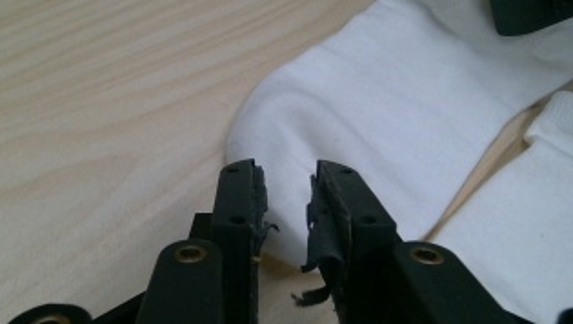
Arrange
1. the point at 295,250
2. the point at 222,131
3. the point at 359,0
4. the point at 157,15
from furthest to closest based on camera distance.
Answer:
the point at 359,0, the point at 157,15, the point at 222,131, the point at 295,250

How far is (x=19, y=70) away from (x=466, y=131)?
0.174 m

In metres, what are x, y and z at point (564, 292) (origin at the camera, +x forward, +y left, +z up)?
(0.136, -0.091, -0.043)

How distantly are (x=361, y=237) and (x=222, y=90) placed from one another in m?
0.099

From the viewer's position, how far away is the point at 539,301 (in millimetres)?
131

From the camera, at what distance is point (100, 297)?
4.11 inches

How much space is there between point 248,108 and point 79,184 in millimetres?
63

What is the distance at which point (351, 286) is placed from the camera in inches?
2.91

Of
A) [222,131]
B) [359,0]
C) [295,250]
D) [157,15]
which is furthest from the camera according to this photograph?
[359,0]

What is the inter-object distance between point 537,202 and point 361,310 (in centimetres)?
11.0

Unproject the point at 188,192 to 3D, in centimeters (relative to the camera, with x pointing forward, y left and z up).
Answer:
(12.7, 3.2, -1.0)

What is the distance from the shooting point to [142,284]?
109mm

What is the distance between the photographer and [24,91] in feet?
0.435

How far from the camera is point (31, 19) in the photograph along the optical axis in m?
0.150

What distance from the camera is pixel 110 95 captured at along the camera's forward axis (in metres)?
0.140

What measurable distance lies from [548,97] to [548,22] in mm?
35

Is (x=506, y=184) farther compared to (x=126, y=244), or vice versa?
(x=506, y=184)

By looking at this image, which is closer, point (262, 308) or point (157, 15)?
point (262, 308)

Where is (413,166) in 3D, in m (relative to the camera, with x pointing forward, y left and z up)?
(0.146, -0.045, -0.002)

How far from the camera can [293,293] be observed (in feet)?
0.381

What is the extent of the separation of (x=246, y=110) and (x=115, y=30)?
0.218 feet

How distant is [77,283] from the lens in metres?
0.105
